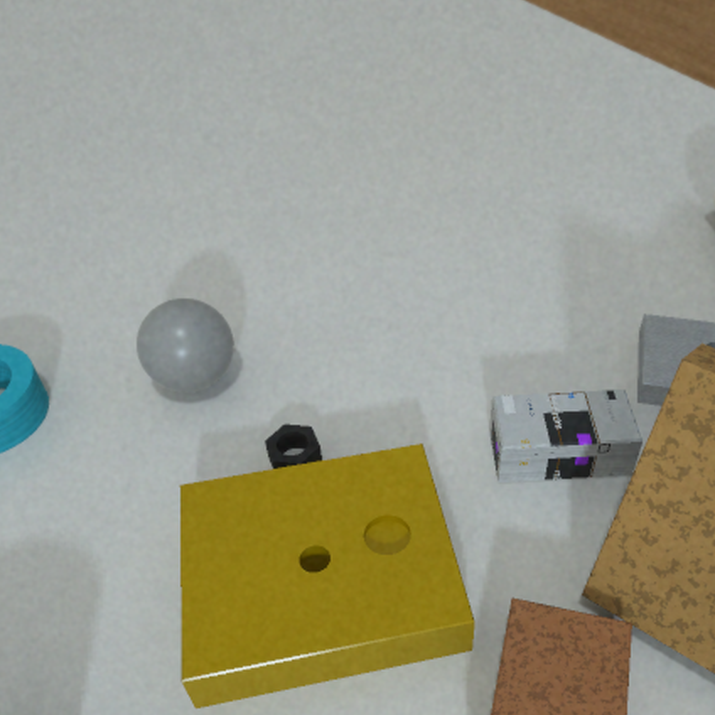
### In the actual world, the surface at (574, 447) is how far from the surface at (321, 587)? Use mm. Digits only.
107

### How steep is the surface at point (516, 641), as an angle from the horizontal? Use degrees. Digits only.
1

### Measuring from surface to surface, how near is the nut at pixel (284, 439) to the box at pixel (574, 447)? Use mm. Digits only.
68

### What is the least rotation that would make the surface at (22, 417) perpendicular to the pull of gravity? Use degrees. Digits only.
90

